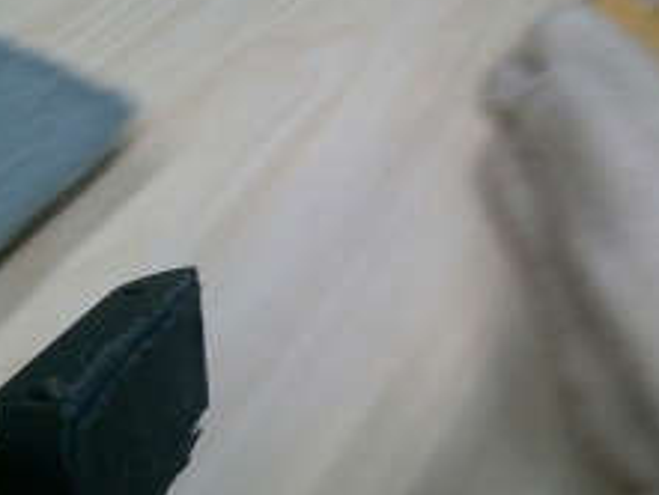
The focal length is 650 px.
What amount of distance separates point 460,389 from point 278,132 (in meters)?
0.09

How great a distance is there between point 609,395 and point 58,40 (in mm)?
195

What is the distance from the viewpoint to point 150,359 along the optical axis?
2.96 inches

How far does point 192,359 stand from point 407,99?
13.9 cm

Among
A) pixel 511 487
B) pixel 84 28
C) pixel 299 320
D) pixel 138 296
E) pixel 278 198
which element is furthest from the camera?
pixel 84 28

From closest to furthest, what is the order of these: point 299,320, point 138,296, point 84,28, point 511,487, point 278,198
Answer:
1. point 138,296
2. point 511,487
3. point 299,320
4. point 278,198
5. point 84,28

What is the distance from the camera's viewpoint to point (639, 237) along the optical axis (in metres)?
0.14

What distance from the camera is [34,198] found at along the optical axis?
0.544 feet

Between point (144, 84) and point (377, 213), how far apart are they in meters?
0.08

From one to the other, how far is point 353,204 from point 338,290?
0.03 m

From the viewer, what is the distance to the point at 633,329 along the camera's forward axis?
136 mm

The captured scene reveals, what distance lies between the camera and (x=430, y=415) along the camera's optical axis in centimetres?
15.0

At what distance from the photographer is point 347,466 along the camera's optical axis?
0.472 feet

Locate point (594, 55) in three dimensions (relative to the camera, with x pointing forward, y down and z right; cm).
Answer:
(17.2, -5.3, 7.3)

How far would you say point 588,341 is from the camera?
149 millimetres

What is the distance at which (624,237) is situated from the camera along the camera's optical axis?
145mm

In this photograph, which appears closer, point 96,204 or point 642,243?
point 642,243

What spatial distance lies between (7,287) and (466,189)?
12.3 cm

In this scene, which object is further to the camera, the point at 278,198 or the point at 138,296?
the point at 278,198

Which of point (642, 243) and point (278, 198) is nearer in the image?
point (642, 243)

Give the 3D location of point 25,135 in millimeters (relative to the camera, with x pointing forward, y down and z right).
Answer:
(176, -29, -78)

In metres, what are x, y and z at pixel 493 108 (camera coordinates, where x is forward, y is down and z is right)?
(0.201, -0.044, 0.052)

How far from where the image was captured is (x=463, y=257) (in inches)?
6.79
